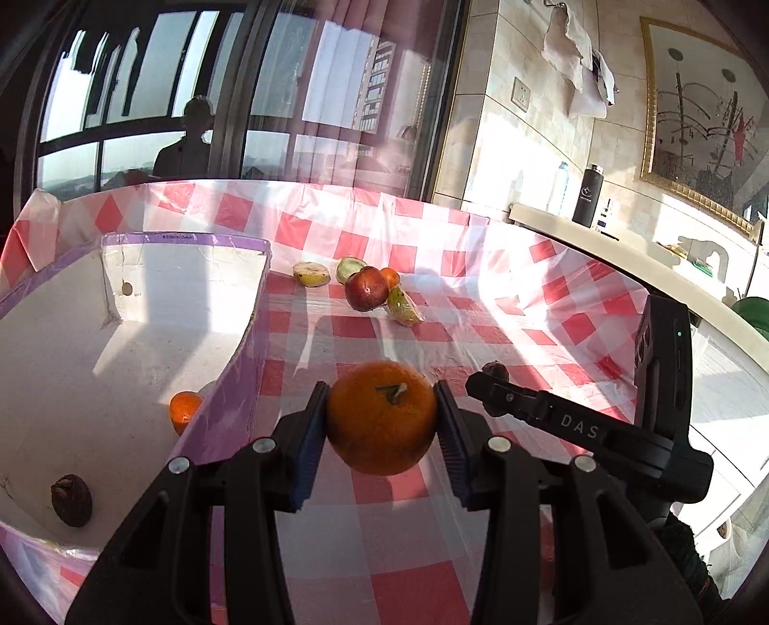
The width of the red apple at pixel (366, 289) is 0.06 m.
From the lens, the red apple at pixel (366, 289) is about 0.41 m away.
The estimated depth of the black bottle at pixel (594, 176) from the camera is 0.62 m.
